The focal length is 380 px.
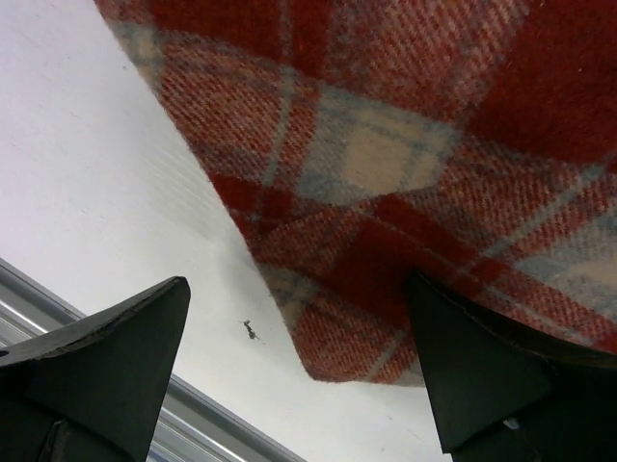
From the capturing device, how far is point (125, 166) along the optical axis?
0.164 metres

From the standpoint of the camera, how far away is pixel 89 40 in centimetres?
14.0

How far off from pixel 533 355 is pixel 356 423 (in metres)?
0.152

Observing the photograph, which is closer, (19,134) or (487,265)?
(487,265)

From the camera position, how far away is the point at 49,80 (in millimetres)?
155

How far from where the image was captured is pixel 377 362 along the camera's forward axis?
164 mm

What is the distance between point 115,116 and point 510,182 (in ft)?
0.486

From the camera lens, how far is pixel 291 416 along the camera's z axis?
8.43 inches

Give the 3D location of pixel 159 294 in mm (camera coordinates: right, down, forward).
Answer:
(-48, 19, 121)

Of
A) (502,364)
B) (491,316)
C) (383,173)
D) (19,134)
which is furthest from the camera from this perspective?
(19,134)

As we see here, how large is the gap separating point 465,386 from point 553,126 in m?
0.073

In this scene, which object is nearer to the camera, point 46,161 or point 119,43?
point 119,43

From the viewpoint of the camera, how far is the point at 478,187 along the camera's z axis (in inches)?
4.56

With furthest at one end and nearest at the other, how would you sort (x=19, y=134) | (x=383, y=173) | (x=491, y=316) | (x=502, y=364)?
(x=19, y=134)
(x=383, y=173)
(x=491, y=316)
(x=502, y=364)

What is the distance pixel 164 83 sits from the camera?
5.11 inches

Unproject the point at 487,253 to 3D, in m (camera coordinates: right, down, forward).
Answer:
(0.059, 0.007, 0.127)

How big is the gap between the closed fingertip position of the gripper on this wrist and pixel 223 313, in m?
0.060

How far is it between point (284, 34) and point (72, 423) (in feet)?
0.359

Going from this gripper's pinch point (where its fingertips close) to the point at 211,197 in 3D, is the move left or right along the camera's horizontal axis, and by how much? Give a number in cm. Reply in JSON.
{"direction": "left", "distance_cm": 3.6}

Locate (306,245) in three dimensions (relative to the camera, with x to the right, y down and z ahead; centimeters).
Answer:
(-0.2, 0.5, 14.5)

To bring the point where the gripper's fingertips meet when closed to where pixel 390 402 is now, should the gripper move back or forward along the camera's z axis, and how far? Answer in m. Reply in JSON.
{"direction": "forward", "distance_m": 0.034}

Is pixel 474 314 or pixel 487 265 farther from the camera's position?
pixel 487 265

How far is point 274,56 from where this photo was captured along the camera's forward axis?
0.372 feet

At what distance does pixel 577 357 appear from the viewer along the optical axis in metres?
0.067

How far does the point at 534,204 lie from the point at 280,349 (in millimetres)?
131

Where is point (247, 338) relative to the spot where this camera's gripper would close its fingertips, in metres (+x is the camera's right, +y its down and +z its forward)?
(-0.027, 0.034, 0.044)

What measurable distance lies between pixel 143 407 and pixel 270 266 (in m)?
0.068
